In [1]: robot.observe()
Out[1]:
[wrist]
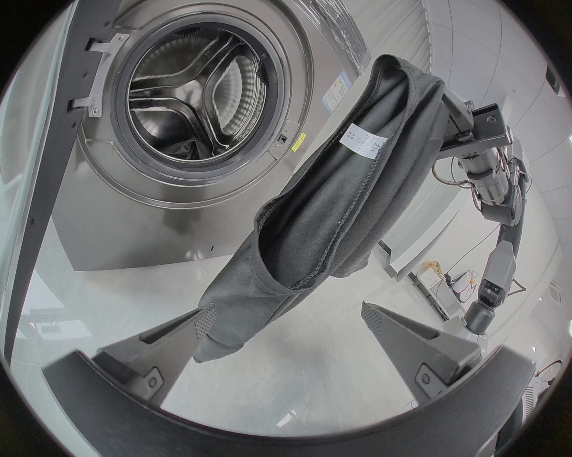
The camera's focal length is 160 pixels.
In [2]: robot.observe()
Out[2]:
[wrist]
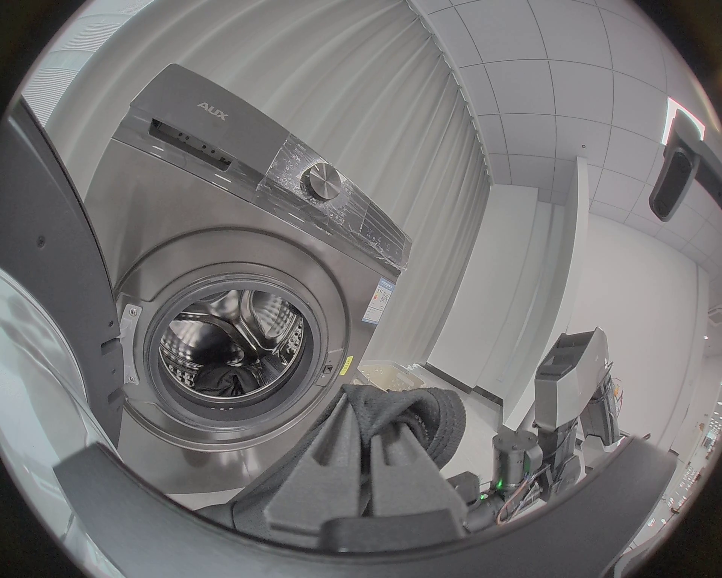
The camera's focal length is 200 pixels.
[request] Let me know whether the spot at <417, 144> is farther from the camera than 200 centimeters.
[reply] No.
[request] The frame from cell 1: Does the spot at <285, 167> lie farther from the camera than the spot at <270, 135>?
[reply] Yes.
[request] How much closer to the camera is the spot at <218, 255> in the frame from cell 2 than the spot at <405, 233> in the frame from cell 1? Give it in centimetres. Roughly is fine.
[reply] 184 centimeters.
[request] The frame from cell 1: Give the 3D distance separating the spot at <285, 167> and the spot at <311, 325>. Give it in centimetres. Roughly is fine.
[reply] 58 centimeters.
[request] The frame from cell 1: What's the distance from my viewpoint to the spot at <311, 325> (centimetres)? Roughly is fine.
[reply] 54 centimeters.
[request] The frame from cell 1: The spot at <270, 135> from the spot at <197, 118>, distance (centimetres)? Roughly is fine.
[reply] 30 centimeters.
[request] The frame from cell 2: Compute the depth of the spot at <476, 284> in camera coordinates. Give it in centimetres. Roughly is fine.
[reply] 230 centimeters.
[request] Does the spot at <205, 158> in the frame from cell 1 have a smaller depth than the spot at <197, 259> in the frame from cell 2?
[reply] No.
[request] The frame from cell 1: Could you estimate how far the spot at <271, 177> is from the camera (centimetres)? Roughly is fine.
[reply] 42 centimeters.
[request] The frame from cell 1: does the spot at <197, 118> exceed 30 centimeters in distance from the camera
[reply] Yes.
